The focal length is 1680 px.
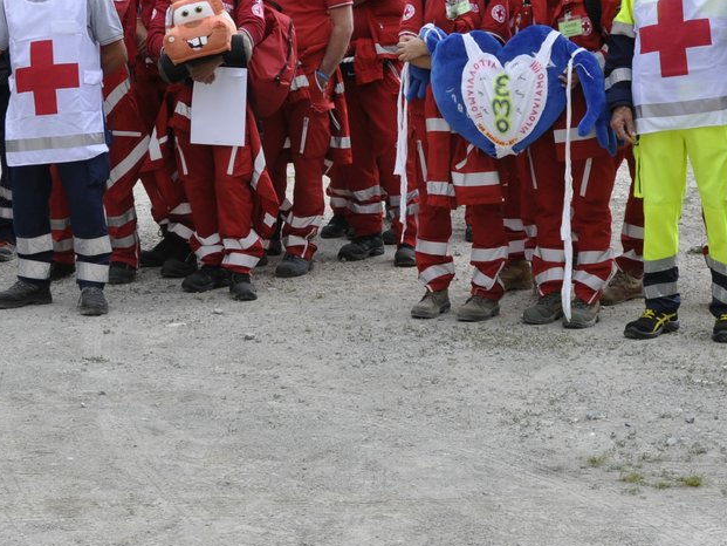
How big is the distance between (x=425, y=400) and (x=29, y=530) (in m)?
1.73

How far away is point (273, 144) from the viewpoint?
8.03m

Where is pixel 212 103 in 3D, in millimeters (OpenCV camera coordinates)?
(-673, -754, 7458)

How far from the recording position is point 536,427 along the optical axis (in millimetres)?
5521

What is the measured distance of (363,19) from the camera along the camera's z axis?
8497 mm

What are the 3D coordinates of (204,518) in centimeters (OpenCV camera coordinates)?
(-43, 66, 464)

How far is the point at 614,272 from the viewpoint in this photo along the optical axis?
7.55 metres

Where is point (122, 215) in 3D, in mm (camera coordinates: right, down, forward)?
(-1152, -280, 8062)

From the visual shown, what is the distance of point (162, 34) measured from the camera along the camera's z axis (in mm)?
7790

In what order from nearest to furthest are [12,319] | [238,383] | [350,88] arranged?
[238,383] < [12,319] < [350,88]

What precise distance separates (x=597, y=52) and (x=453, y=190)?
868mm

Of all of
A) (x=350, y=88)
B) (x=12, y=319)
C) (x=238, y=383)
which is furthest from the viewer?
(x=350, y=88)

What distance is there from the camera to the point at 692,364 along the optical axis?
6263 mm

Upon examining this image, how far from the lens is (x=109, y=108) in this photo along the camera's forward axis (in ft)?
25.3

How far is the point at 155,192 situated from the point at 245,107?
916 mm

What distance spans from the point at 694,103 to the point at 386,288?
1.92m

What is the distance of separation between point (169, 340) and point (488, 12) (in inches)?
77.0

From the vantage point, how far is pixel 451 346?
665 cm

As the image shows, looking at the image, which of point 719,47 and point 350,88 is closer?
point 719,47

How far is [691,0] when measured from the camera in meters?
6.50

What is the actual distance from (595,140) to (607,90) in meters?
0.22

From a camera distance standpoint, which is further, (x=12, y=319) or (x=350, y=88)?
(x=350, y=88)
